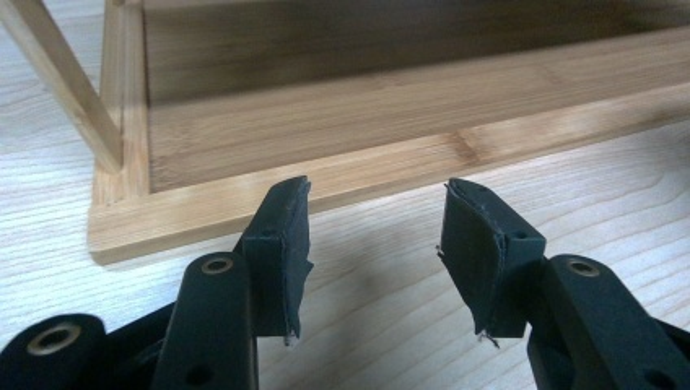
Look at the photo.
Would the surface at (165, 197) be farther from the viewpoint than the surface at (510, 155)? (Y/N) N
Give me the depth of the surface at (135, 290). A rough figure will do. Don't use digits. five inches
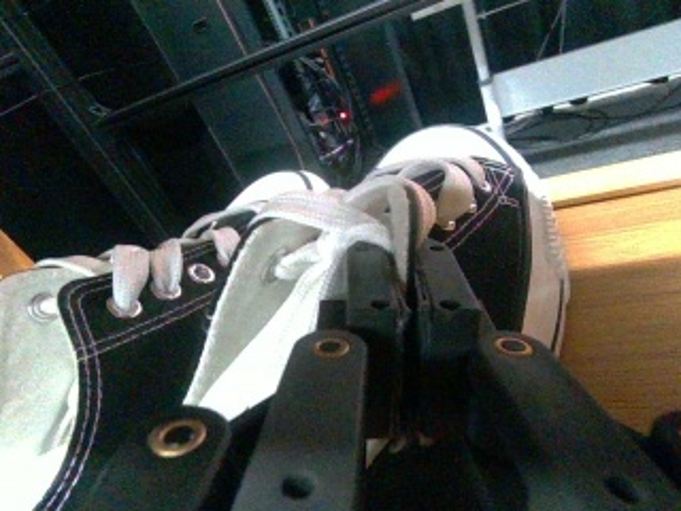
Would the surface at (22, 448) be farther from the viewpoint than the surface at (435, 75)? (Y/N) N
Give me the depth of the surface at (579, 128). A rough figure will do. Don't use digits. fifty-nine inches
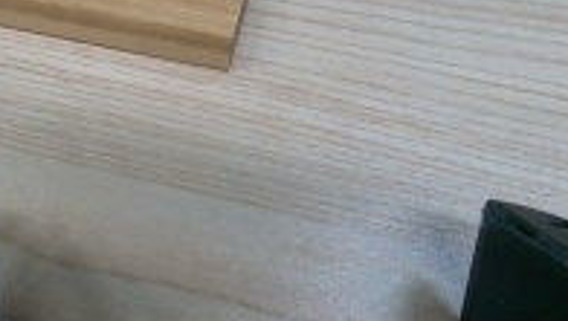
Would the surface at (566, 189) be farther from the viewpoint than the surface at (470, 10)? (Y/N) N
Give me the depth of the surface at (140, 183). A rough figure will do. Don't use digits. five inches
